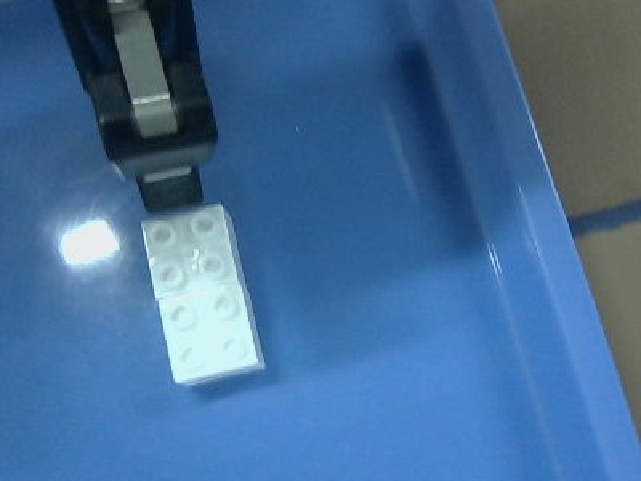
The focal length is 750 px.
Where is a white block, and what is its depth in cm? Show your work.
Location: (201, 291)
Opposite edges: (183, 211), (219, 376)
Size in pixels = sqrt((219 - 183)^2 + (376 - 211)^2) = 169 px
True size: about 6.4 cm
Distance = focal length * true size / size in pixels = 750 * 6.4 / 169 = 28.4 cm
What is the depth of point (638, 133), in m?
0.306
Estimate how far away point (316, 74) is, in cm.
31.2
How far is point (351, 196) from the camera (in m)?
0.304
